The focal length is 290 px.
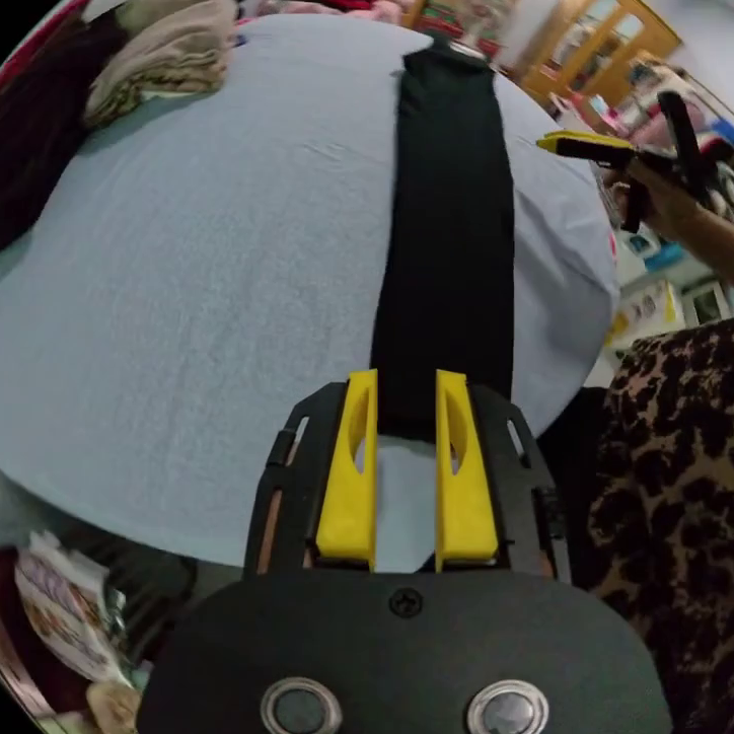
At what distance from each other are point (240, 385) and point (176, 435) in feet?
0.226

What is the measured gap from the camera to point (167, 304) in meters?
0.223

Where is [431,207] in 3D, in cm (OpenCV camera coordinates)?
(7.1, -19.0, 30.2)

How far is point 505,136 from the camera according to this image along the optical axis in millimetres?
406

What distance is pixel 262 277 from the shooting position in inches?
9.69

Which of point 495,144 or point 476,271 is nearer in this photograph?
point 476,271

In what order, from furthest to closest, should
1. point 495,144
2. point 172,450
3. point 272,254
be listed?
1. point 495,144
2. point 272,254
3. point 172,450

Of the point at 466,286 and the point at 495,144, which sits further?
the point at 495,144

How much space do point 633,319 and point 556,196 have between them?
1.616 m

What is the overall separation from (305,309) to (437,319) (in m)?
0.123

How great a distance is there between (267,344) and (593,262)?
1.613 feet

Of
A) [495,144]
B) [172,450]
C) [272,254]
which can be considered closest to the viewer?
[172,450]

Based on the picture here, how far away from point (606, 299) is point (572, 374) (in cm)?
17.8

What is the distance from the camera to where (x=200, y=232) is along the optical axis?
0.245 metres

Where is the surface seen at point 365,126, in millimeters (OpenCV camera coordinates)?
(-14, -348, 330)

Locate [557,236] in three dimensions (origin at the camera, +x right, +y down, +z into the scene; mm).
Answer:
(283, -205, 346)

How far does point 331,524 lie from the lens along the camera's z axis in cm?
6.6

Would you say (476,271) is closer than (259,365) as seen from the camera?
No

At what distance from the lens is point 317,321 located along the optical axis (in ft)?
0.807

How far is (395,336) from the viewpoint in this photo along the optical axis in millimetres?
255

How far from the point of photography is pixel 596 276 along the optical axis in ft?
1.136

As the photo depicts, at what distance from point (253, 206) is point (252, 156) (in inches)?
3.59

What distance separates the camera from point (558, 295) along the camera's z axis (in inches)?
12.35
